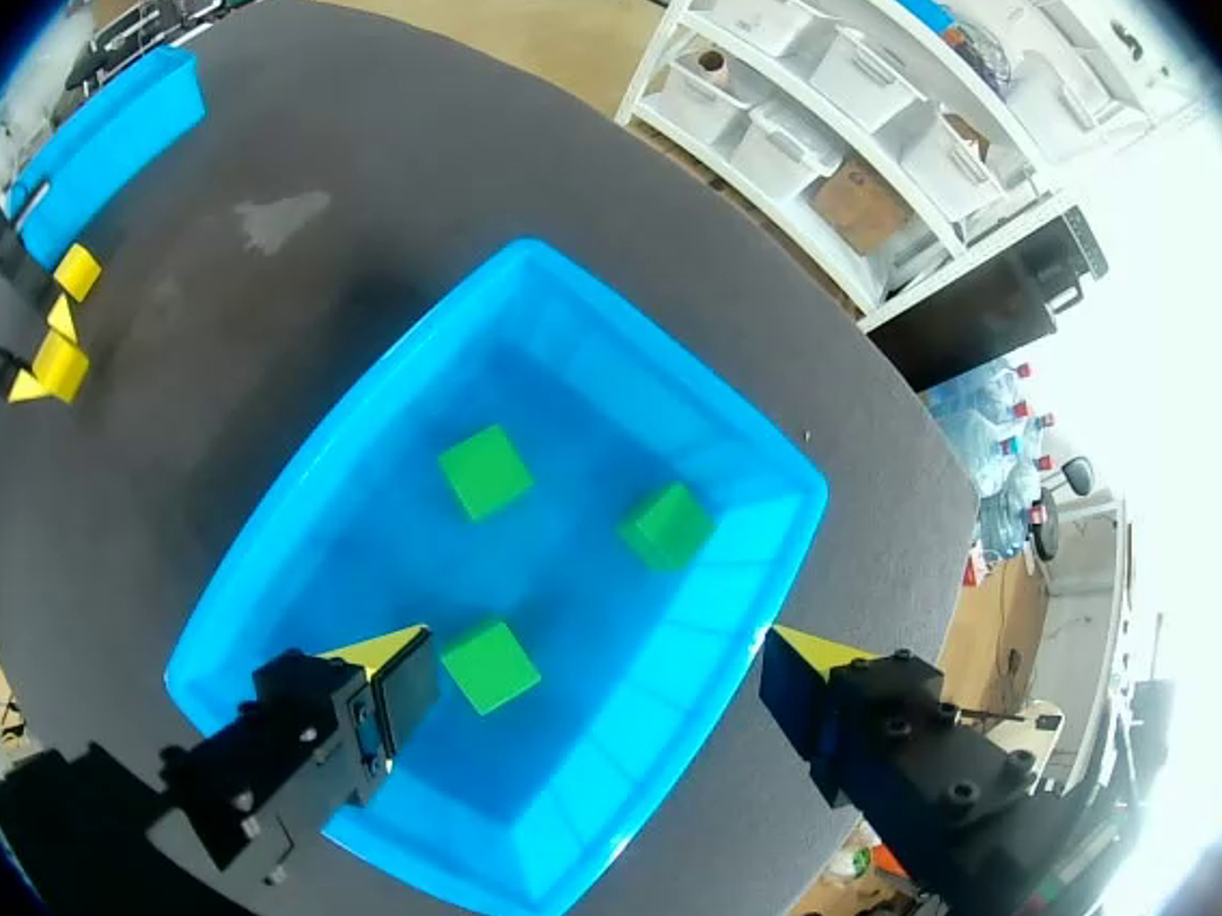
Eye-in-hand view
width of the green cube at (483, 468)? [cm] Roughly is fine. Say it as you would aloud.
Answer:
three centimetres
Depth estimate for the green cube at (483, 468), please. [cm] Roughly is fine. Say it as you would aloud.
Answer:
seventeen centimetres
